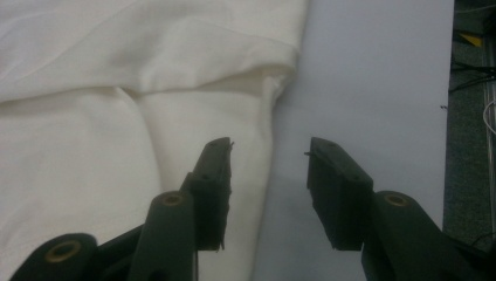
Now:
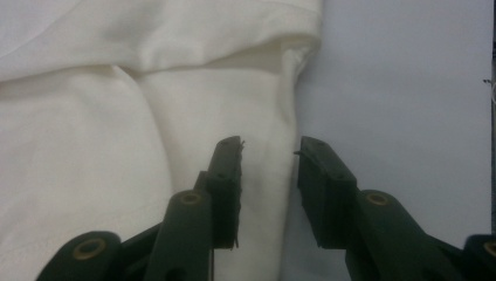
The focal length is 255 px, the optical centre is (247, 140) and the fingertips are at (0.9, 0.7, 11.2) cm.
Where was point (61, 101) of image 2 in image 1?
[69, 117]
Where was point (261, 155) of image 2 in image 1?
[241, 167]
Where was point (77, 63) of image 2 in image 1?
[86, 85]
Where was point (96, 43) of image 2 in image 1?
[102, 68]
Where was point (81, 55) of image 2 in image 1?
[86, 78]
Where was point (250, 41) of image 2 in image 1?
[236, 68]
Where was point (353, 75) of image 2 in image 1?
[326, 98]
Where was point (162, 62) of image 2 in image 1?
[158, 85]
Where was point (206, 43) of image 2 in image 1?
[198, 69]
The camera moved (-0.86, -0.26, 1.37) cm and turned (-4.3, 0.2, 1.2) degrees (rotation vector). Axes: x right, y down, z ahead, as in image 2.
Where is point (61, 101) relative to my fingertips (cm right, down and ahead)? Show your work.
Match in image 1: (69, 117)
Lens distortion: small
With the camera's turn undone = (69, 117) rotated by (4.3, -0.2, -1.2) degrees = (65, 101)
Parallax in x = 65 − 61 = 4 px, too small to triangulate
Estimated depth ≈ 11.7 cm
Right of the camera = (x − centre x) × depth / focal length = (61 − 247) × 11.7 / 255 = -8.5 cm
Down from the camera = (y − centre y) × depth / focal length = (101 − 140) × 11.7 / 255 = -1.8 cm
From the fingertips = (right, down, depth) − fingertips = (-8.5, -1.8, 11.7) − (0.9, 0.7, 11.2) = (-9.4, -2.5, 0.5) cm
Is that point where the fingertips would close? no
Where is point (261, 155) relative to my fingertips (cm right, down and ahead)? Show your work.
Match in image 1: (241, 167)
Lens distortion: small
With the camera's turn undone = (241, 167) rotated by (4.3, -0.2, -1.2) degrees = (241, 148)
Parallax in x = 241 − 261 = -20 px
Pixels from centre = 241 − 247 = -6 px
Depth = (focal length × move right − pixels from centre × move ahead) / parallax = (255 × (-0.86) − (-6) × 1.37) / (-20) = (-219.3 − (-8.22)) / (-20) = -211.08 / (-20) = 10.6 cm
Right of the camera = (x − centre x) × depth / focal length = (261 − 247) × 10.6 / 255 = 0.6 cm
Down from the camera = (y − centre y) × depth / focal length = (155 − 140) × 10.6 / 255 = 0.6 cm
From the fingertips = (right, down, depth) − fingertips = (0.6, 0.6, 10.6) − (0.9, 0.7, 11.2) = (-0.3, -0.1, -0.6) cm
Is that point where the fingertips would close? yes
